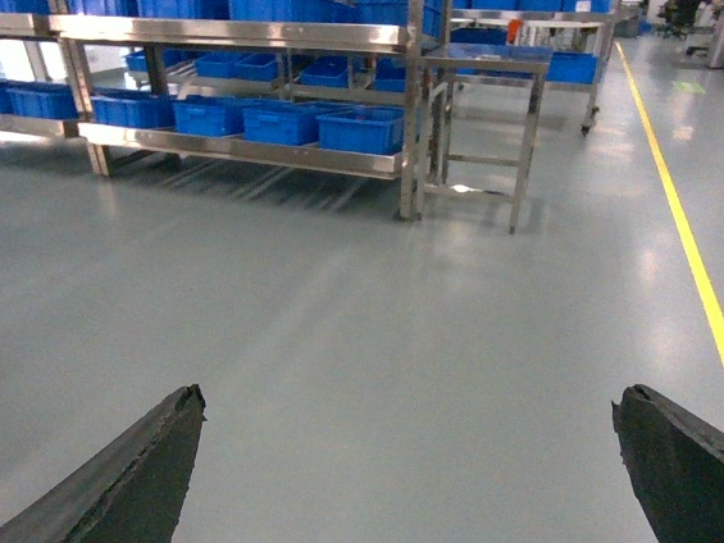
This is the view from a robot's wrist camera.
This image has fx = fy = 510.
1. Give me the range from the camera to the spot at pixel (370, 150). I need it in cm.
~240 cm
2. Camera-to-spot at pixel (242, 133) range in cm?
~285 cm
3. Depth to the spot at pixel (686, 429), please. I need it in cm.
~9 cm
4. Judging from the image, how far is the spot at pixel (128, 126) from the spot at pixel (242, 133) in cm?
~61 cm
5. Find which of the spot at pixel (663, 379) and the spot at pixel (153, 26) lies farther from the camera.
the spot at pixel (153, 26)
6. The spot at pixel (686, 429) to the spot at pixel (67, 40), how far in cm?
~336 cm
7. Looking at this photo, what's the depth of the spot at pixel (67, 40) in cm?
~275 cm
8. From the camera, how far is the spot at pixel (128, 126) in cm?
~280 cm
